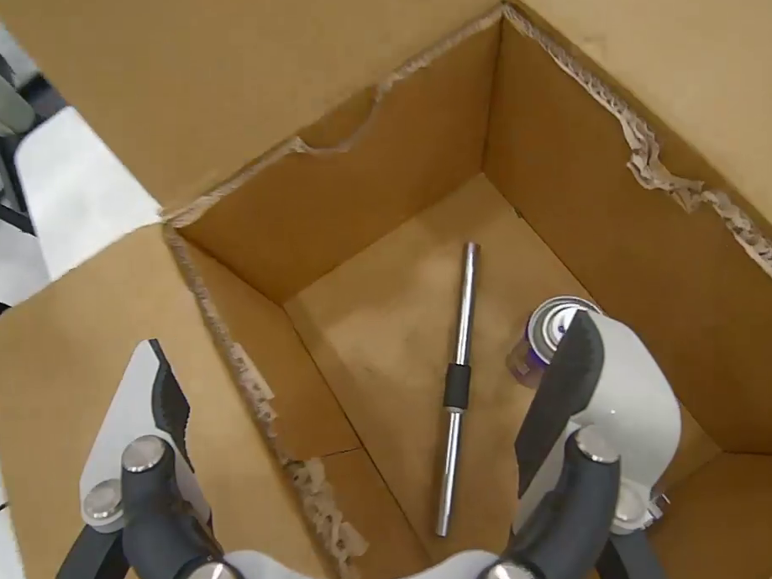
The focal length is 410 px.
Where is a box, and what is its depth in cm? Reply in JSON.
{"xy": [303, 50], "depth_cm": 20.7}
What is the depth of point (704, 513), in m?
0.22
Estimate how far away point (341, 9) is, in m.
0.20
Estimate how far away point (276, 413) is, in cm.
20.3
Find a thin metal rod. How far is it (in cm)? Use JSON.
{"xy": [456, 383], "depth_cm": 30.4}
